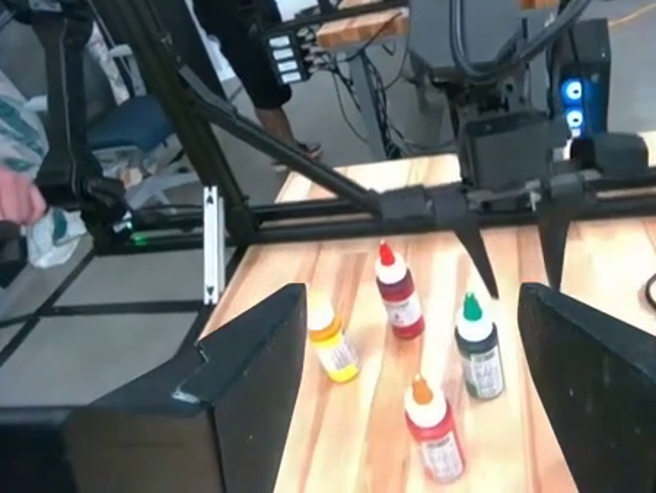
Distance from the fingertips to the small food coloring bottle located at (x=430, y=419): 9.6 inches.
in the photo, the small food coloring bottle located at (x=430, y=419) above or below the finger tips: Below.
